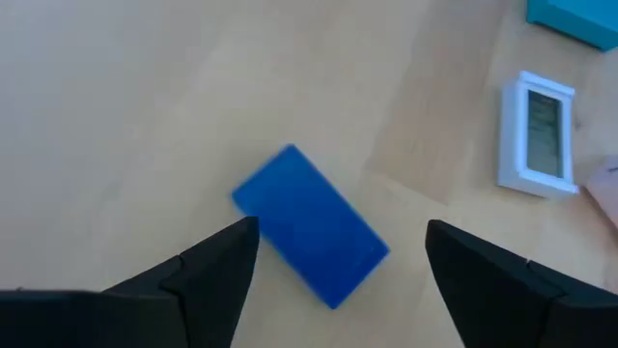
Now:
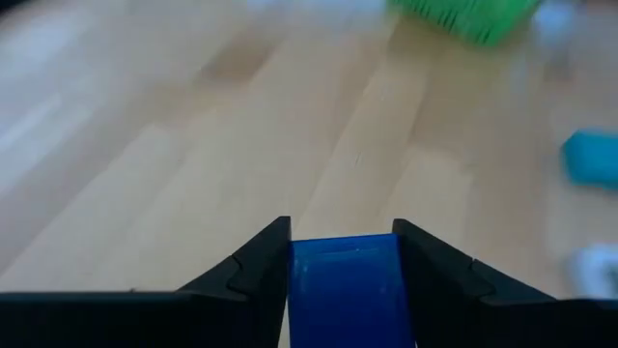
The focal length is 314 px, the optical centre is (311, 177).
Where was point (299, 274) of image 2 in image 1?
moved
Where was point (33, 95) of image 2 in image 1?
out of view
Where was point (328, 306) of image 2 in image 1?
moved
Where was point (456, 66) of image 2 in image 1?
out of view
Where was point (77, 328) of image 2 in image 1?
on the gripper
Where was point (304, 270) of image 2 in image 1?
moved
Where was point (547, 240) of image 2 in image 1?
[485, 73]
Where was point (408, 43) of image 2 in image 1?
out of view
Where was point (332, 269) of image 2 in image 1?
moved
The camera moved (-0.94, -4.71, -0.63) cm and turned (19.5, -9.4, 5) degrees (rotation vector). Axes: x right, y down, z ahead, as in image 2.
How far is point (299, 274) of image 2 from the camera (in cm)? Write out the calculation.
Match in image 1: it moved, so can't triangulate
Estimated depth ~ 8.1 cm
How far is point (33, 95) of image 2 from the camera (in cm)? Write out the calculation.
Match in image 1: out of view, so can't triangulate
Estimated depth ~ 25.7 cm
